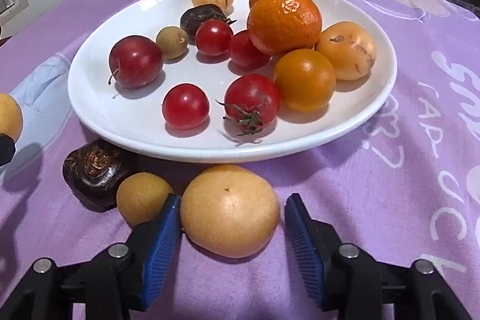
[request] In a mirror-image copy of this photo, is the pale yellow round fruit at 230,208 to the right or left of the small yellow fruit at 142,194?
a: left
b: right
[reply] a
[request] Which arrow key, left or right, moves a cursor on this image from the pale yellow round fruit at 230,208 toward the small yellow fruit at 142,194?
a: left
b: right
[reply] a
